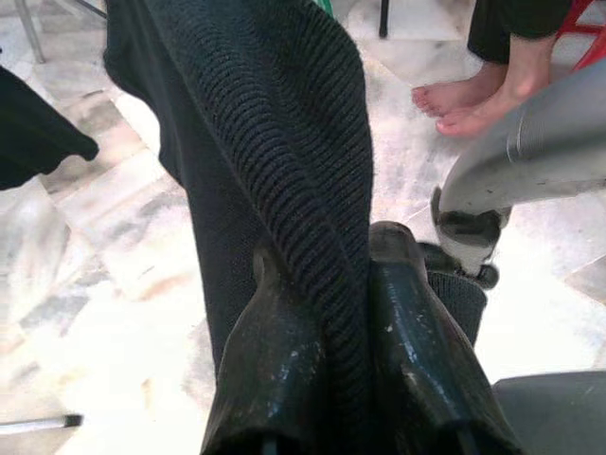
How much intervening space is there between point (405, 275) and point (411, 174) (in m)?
0.871

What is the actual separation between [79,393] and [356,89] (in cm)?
102.4

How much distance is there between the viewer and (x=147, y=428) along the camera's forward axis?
0.809 meters

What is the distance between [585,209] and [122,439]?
1109 millimetres

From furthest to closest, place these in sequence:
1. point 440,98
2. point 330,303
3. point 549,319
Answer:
point 440,98, point 549,319, point 330,303

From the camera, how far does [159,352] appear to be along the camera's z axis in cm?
85.6

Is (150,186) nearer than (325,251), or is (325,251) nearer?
(325,251)

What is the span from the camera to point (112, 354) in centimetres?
87.4

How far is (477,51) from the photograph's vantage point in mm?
797

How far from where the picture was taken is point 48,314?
3.065 ft

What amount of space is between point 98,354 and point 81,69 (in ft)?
2.776

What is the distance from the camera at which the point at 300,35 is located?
3.13 inches

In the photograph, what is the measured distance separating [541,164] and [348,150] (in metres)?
0.288

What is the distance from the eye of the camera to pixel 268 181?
64mm

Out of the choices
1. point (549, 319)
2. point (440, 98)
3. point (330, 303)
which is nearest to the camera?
point (330, 303)

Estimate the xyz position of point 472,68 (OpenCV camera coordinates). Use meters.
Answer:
(0.428, -0.409, 0.959)

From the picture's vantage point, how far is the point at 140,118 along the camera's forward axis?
1055mm

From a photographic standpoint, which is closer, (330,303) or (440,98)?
(330,303)

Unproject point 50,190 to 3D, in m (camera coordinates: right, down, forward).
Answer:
(-0.697, -0.110, 1.042)

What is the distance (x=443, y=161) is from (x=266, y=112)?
899 mm

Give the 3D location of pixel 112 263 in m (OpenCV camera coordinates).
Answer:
(-0.476, 0.083, 0.943)

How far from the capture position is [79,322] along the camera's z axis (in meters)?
0.913

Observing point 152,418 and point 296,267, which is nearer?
point 296,267
